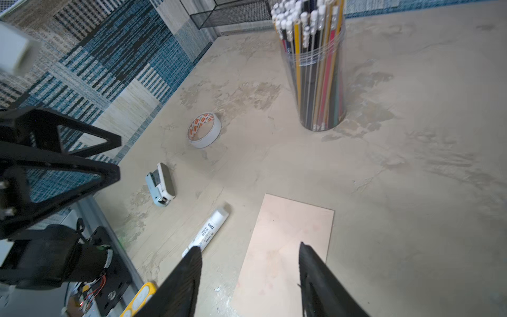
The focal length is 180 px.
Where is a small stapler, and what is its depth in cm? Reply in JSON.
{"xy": [159, 182], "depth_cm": 40.7}
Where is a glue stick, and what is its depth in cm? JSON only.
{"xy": [215, 221], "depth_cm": 30.7}
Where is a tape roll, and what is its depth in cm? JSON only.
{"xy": [208, 117], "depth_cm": 47.0}
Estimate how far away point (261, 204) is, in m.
0.31
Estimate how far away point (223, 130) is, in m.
0.44
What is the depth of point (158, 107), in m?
0.69
